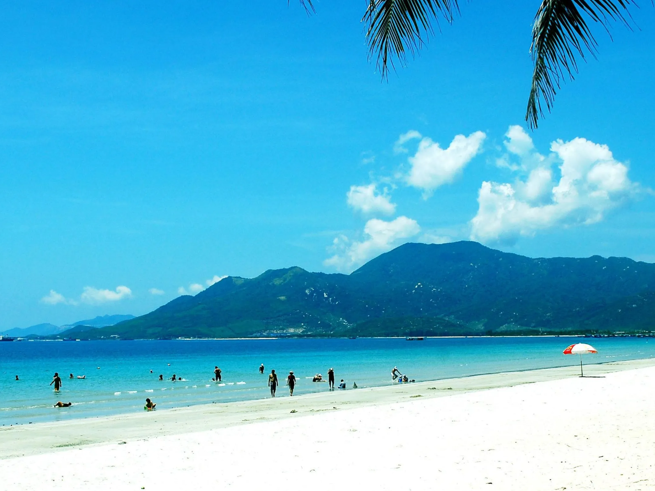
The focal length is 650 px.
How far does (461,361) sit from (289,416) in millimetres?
53119

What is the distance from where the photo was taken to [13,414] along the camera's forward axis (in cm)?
3144

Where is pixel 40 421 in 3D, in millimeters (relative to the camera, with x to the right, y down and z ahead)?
(-12023, 7368, 27572)

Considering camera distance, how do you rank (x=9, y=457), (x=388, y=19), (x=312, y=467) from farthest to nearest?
1. (x=9, y=457)
2. (x=312, y=467)
3. (x=388, y=19)

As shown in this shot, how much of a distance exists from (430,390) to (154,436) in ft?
59.9

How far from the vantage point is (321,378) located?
46.0 m

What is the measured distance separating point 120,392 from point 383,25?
43383 mm

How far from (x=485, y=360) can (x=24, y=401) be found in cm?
5227

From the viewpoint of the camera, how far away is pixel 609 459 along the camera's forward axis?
9164 millimetres

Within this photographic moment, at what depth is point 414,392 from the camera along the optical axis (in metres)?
32.6

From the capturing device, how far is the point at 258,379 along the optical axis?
52.8m

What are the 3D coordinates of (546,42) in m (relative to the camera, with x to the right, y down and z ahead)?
(1.68, -1.56, 4.90)

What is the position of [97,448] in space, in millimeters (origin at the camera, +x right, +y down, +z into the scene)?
(-5056, 4475, 14414)

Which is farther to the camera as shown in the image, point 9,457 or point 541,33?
point 9,457

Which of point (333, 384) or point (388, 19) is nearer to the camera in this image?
point (388, 19)

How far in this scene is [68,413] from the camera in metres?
30.4

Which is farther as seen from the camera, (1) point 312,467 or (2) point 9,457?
(2) point 9,457

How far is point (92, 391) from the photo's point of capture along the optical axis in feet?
148

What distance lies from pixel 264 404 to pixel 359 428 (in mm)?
16219

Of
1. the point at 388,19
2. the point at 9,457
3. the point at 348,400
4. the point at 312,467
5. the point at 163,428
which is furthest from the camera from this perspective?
the point at 348,400

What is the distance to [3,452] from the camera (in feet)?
59.5

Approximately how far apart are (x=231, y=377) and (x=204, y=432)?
4344 centimetres

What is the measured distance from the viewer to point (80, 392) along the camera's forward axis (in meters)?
44.8
